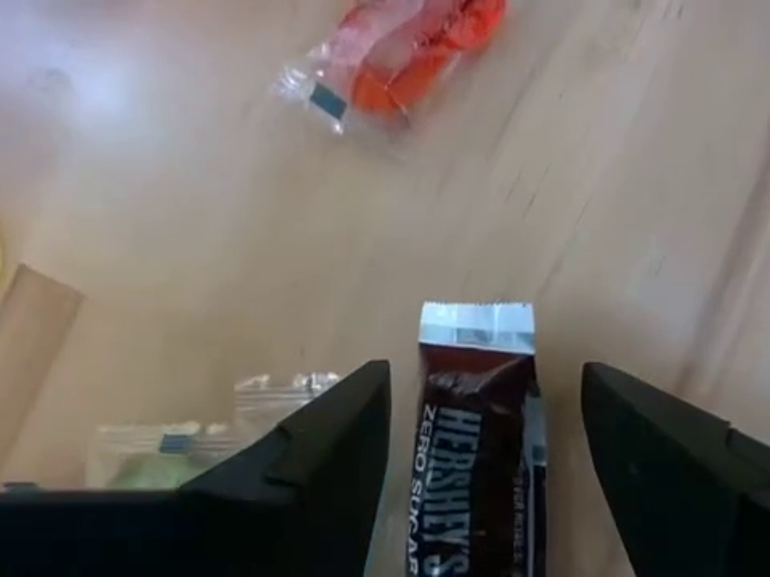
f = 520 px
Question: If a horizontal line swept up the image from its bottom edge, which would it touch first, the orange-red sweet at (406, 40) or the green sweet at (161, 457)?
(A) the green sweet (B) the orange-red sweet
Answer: (A) the green sweet

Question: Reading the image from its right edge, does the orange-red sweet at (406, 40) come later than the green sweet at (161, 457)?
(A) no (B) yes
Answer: (A) no

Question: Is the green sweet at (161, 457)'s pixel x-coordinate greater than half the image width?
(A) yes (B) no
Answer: (B) no

